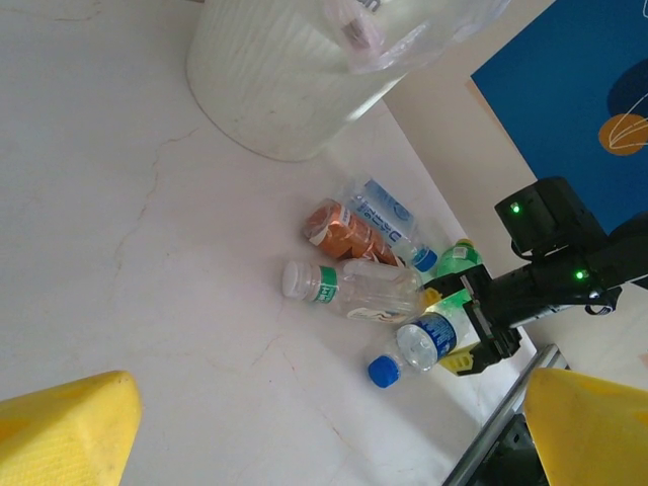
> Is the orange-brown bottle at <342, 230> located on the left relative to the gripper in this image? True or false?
false
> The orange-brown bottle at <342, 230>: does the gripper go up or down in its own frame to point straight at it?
To aim directly at the orange-brown bottle at <342, 230>, the end effector must shift, in its own frame, down.
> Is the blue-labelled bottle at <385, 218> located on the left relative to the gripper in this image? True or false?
false
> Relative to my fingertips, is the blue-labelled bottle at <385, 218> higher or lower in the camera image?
The blue-labelled bottle at <385, 218> is higher in the camera image.
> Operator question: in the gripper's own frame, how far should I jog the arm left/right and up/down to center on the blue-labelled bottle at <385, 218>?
It's 7.2 cm right and 11.9 cm down in the gripper's frame.
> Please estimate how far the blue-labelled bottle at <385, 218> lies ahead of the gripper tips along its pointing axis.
Close to 40.0 cm.
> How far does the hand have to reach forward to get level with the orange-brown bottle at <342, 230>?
Around 33.6 cm to go.
